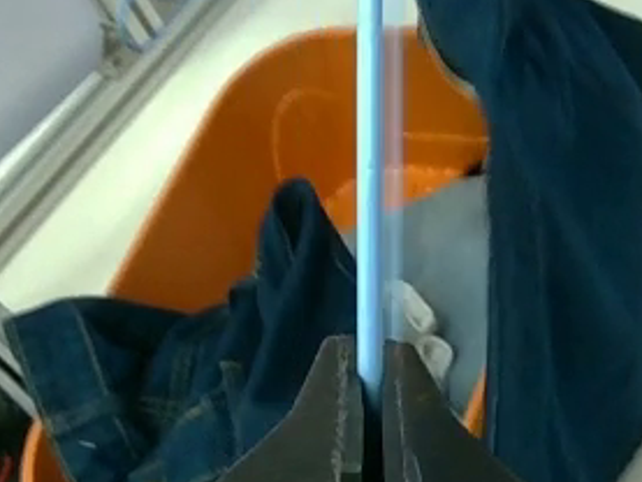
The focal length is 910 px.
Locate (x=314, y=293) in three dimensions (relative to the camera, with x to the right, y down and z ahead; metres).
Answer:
(-0.003, 0.028, 0.482)

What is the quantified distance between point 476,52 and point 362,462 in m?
0.231

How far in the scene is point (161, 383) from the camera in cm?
54.1

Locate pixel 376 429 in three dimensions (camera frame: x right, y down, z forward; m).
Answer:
(0.007, 0.022, 0.107)

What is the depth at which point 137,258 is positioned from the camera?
0.604m

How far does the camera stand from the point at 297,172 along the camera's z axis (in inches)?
28.36

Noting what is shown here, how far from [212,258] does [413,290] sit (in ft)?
0.563

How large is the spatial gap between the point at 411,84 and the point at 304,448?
1.923ft

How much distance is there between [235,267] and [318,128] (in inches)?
4.99

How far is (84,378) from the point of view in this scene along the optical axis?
51.4 cm

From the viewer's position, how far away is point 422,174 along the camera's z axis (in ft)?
2.356

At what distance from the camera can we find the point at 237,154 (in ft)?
2.191

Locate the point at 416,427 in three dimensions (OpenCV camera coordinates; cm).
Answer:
(1.1, 2.1, 10.2)

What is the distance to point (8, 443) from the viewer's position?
0.736 m

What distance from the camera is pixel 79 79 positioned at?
1.052 m

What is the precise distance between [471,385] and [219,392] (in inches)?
5.79

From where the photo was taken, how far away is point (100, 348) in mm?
528
